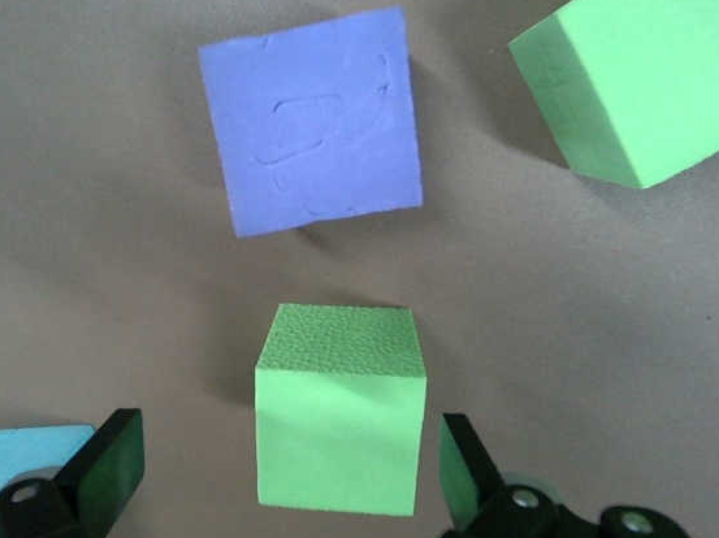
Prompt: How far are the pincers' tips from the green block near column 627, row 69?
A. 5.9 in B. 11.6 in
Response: A. 5.9 in

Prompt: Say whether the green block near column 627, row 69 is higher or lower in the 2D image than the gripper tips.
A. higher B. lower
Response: A. higher

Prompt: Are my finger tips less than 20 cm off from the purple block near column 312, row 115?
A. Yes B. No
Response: A. Yes

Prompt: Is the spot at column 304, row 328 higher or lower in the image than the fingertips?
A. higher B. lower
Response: A. higher

